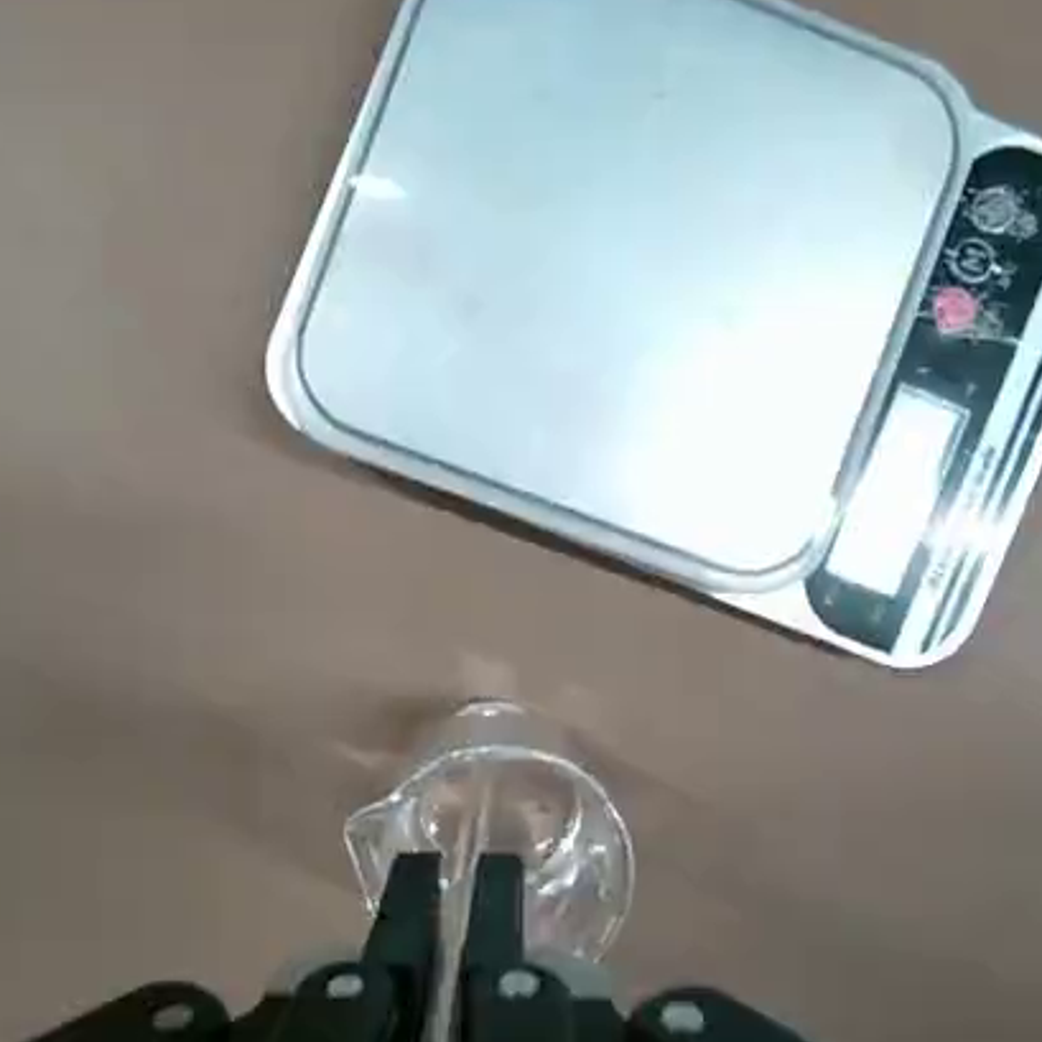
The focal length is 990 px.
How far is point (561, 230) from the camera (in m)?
0.245
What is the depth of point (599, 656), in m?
0.286
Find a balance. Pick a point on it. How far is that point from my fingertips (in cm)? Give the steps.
Where the fingertips would meet: at (461, 908), depth ~ 15.6 cm
Balance: at (676, 284), depth ~ 24.7 cm
Forward = object depth - fingertip depth = 24.7 - 15.6 = 9.1 cm
Right of the fingertips ~ 4.9 cm
Down from the fingertips ~ -12.7 cm
Total distance = sqrt(forward**2 + right**2 + down**2) = sqrt(9.1**2 + 4.9**2 + (-12.7)**2) = 16.4 cm
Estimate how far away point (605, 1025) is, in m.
0.109
